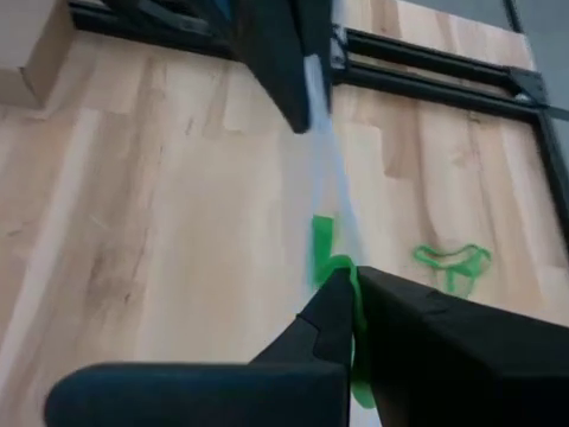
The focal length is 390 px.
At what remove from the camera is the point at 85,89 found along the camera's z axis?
38.7cm

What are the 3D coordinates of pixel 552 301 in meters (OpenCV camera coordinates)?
(0.293, 0.096, 0.393)

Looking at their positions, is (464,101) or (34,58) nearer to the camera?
(34,58)

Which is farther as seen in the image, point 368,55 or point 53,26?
point 368,55

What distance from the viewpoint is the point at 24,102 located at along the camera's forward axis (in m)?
0.358

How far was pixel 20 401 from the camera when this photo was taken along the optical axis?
0.898 feet

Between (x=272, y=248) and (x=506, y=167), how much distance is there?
32.4 centimetres

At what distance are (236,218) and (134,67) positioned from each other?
0.198 meters

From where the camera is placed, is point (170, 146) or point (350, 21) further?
point (350, 21)

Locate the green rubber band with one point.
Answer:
(327, 259)

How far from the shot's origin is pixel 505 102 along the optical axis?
1.607ft

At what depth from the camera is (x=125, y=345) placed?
0.984 feet

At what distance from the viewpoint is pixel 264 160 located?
1.292 ft

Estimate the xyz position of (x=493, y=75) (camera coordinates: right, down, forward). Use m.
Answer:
(0.287, -0.189, 0.502)

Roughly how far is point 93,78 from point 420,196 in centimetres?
35.8

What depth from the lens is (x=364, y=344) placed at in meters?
0.080

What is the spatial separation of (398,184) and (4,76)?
37.4cm

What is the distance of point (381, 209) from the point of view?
1.304 feet
